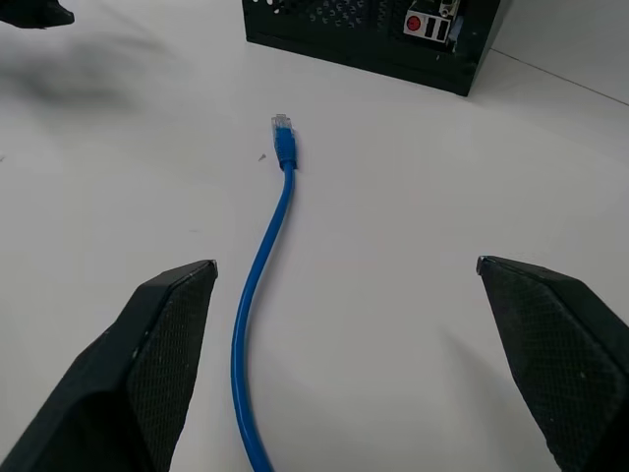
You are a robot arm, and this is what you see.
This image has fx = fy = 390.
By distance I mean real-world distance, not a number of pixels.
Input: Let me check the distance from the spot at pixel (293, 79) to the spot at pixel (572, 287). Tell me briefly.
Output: Straight line: 260 mm.
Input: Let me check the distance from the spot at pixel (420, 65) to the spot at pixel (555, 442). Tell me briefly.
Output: Straight line: 267 mm.
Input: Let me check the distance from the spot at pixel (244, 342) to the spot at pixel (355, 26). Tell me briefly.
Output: Straight line: 240 mm.
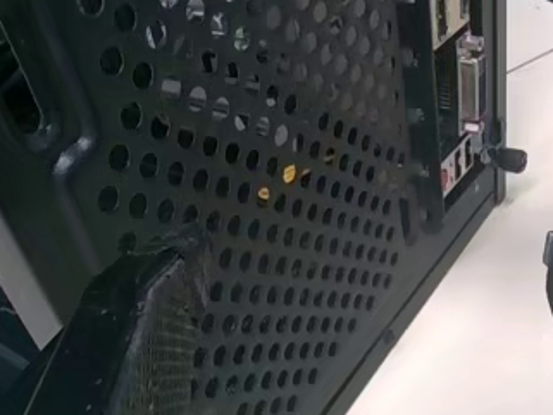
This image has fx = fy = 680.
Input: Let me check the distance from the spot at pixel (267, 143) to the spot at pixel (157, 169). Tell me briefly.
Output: Straight line: 34 mm.
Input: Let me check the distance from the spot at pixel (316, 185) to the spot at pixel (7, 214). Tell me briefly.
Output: Straight line: 87 mm.
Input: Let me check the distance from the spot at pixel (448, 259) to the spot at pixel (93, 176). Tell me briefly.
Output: Straight line: 175 mm.
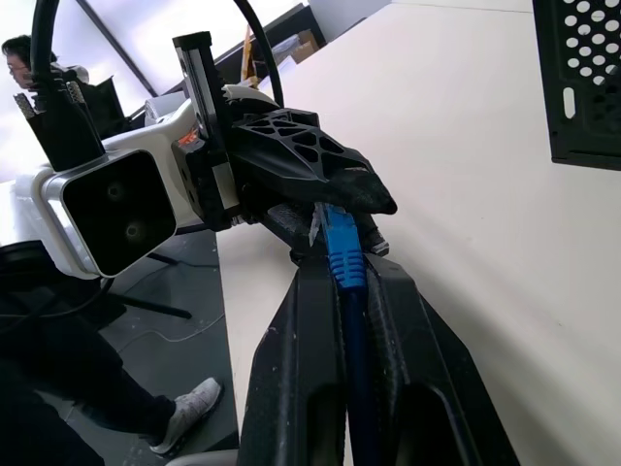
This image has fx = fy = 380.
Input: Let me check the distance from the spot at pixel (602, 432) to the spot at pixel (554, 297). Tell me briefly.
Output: Straight line: 58 mm.
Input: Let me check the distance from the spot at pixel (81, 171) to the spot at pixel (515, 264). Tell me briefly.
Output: Straight line: 203 mm.
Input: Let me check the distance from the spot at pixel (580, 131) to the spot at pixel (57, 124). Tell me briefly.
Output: Straight line: 252 mm.
